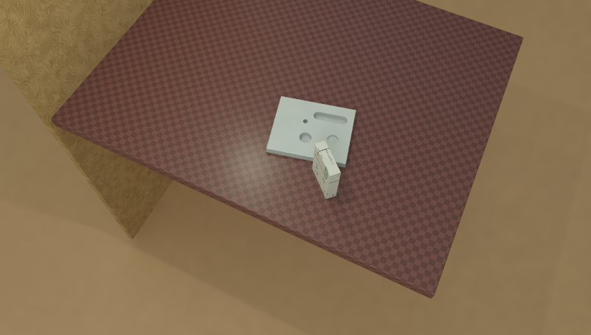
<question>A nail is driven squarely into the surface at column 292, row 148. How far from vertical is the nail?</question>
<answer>0°.</answer>
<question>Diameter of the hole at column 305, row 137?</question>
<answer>3 centimetres.</answer>
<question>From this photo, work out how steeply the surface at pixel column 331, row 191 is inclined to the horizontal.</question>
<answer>90°.</answer>
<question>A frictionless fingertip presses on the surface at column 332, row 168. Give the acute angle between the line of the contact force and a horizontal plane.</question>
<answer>89°.</answer>
